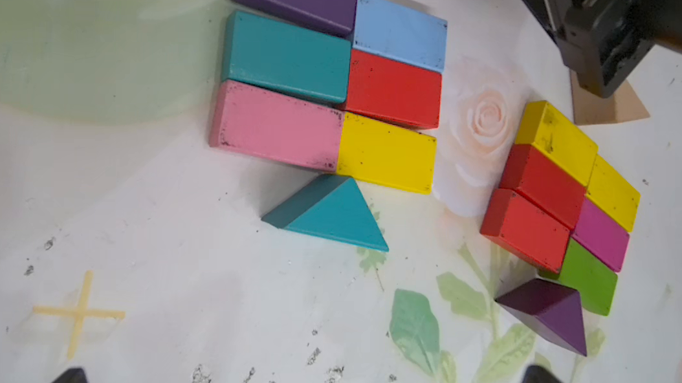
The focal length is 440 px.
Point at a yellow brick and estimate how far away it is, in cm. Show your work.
Location: (385, 154)
Edges: (380, 184), (393, 125)
Span in pixels = √((393 - 380)² + (184 - 125)²) = 60 px
Physical span ≈ 2.9 cm
Distance = focal length × physical span / span in pixels = 440 × 2.9 / 60 = 21.3 cm
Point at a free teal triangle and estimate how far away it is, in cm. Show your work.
Location: (325, 211)
Edges: (324, 238), (338, 175)
Span in pixels = √((338 - 324)² + (238 - 175)²) = 65 px
Physical span ≈ 2.7 cm
Distance = focal length × physical span / span in pixels = 440 × 2.7 / 65 = 18.3 cm
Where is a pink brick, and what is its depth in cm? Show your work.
Location: (264, 124)
Edges: (215, 112), (340, 139)
Span in pixels = √((340 - 215)² + (139 - 112)²) = 128 px
Physical span ≈ 6.1 cm
Distance = focal length × physical span / span in pixels = 440 × 6.1 / 128 = 21.0 cm
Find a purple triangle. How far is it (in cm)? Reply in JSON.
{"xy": [545, 305], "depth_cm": 25.9}
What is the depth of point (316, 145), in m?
0.21
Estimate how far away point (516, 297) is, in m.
0.27
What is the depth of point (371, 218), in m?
0.20
